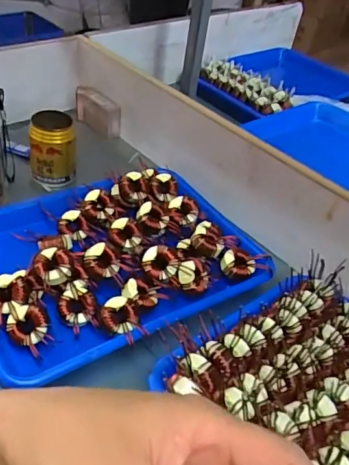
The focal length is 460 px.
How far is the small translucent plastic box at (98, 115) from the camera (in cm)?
79.0
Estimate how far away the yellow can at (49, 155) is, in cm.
66.3
